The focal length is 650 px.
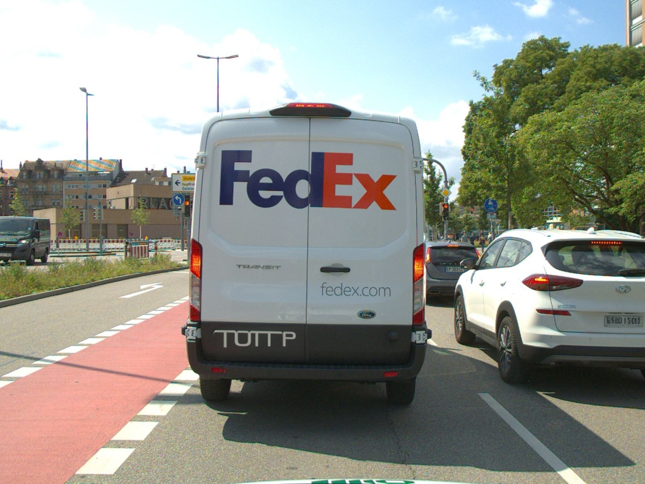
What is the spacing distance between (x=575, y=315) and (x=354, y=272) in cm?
260

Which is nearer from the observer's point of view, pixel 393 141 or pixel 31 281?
pixel 393 141

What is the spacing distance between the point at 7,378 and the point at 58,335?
3.13m

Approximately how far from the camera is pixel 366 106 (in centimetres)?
519

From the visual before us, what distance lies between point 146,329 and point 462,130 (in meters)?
66.4

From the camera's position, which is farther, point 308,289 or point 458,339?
point 458,339

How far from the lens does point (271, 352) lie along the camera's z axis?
201 inches

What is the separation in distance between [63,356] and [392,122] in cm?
529

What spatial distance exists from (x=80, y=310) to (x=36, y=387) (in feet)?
22.3

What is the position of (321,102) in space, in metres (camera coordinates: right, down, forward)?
(0.00, -1.05, 5.17)

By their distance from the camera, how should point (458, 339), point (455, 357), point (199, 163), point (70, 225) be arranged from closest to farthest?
point (199, 163) < point (455, 357) < point (458, 339) < point (70, 225)

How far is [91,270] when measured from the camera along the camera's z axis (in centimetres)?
2100

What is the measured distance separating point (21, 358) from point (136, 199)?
7435 centimetres

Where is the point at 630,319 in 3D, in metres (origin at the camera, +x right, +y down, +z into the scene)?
(3.01, 0.72, 6.35)

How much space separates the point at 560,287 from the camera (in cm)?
637

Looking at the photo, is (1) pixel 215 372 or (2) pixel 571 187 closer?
(1) pixel 215 372

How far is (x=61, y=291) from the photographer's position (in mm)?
16066

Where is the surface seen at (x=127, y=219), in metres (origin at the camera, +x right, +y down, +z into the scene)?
(-23.63, -2.65, 79.10)

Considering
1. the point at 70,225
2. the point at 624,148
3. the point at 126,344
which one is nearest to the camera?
the point at 126,344

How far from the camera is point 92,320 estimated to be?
11653 millimetres

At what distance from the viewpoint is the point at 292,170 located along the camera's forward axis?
5.23 m

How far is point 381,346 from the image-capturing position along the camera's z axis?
511cm

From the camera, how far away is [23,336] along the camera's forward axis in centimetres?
961
